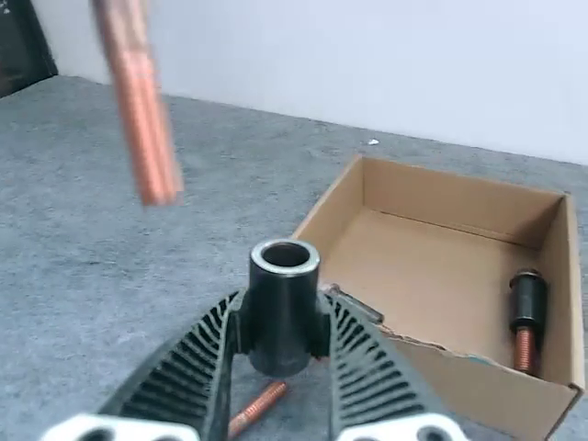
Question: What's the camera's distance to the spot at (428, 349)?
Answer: approx. 0.187 m

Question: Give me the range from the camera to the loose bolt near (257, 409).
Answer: approx. 0.209 m

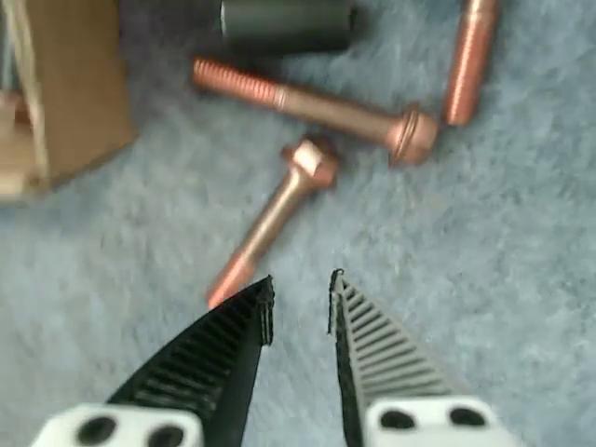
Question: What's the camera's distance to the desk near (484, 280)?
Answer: approx. 0.153 m

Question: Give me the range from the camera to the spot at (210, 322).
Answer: approx. 0.107 m

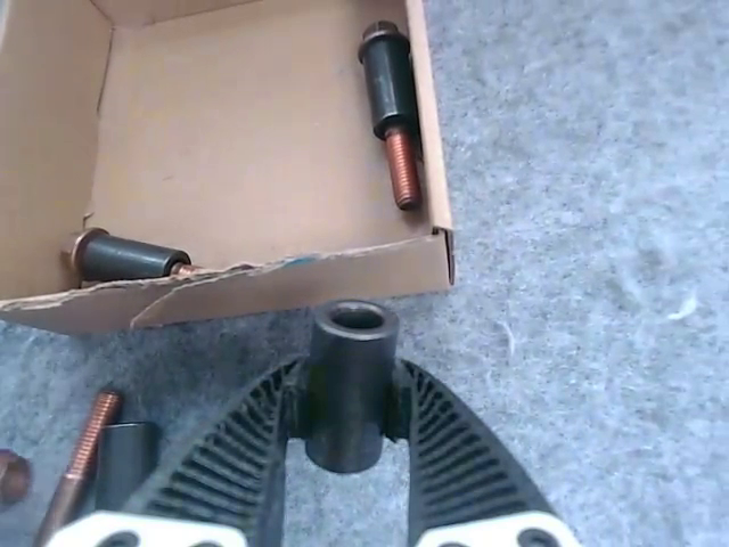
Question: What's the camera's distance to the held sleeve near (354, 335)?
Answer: approx. 0.103 m

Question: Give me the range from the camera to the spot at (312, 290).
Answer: approx. 0.165 m

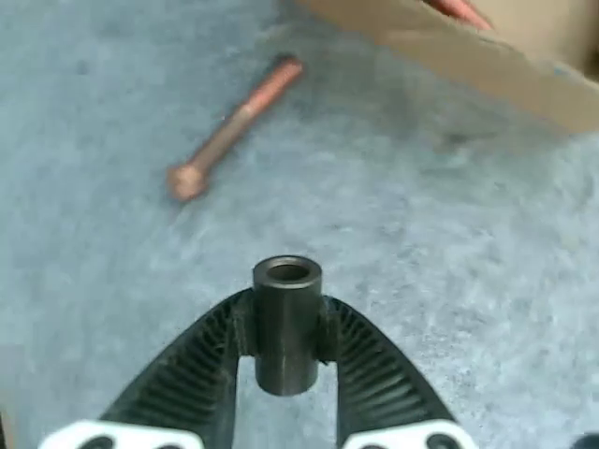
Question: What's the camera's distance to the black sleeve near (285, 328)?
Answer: approx. 0.110 m

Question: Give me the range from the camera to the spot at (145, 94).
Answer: approx. 0.190 m

